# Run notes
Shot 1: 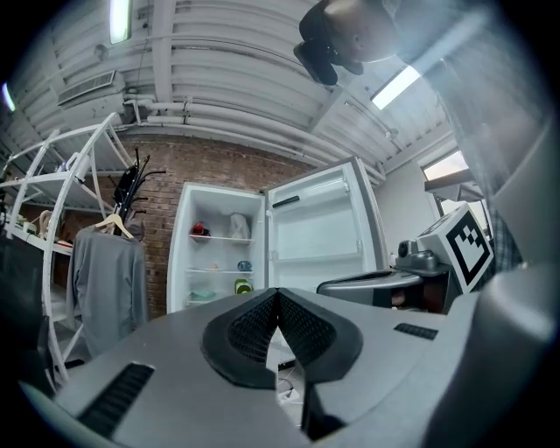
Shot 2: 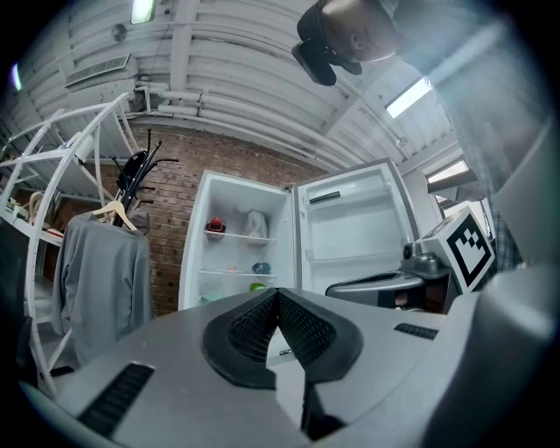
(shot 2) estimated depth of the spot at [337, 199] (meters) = 0.5
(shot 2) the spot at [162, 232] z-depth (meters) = 0.9
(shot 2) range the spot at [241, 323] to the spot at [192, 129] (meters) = 2.0
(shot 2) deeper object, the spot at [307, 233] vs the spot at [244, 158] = spot at [244, 158]
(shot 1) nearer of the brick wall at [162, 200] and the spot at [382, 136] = brick wall at [162, 200]
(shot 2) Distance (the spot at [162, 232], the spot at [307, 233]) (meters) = 1.1
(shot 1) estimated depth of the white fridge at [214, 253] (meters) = 1.0
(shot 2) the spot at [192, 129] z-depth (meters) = 1.3
